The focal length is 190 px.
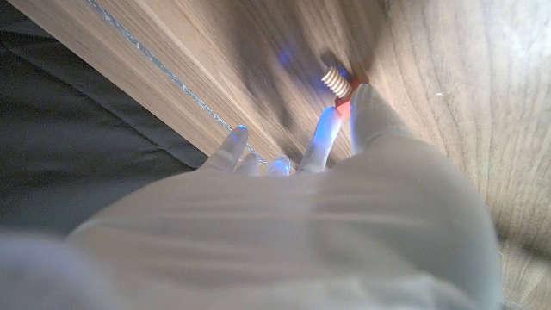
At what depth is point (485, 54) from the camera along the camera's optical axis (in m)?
0.096

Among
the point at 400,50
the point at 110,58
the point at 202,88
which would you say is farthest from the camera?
the point at 110,58

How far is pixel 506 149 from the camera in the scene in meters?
0.130

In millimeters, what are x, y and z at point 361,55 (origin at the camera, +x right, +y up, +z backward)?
(54, 64, -125)

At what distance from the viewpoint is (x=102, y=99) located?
1.336ft

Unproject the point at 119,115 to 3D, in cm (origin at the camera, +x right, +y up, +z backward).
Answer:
(-35.7, 9.4, -42.7)

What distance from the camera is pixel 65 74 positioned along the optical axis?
14.63 inches

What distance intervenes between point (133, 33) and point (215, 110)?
12.2 cm

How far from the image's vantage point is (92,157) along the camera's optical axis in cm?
40.3

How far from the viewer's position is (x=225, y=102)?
0.846ft

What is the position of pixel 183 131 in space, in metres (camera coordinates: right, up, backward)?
(-0.232, 0.068, -0.465)

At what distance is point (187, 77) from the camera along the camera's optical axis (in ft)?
0.823

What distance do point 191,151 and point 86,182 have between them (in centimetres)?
21.8

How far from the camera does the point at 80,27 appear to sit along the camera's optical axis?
277 millimetres

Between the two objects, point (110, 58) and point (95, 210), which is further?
point (95, 210)

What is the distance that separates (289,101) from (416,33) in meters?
0.112

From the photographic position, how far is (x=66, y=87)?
0.374 metres

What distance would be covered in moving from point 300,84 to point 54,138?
49.2cm

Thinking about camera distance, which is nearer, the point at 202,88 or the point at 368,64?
the point at 368,64

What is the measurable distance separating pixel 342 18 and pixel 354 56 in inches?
0.93

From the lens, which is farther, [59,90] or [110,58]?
[59,90]

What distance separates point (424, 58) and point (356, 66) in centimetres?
3.7

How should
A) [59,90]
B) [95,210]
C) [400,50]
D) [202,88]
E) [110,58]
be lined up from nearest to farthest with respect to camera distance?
1. [400,50]
2. [202,88]
3. [110,58]
4. [59,90]
5. [95,210]
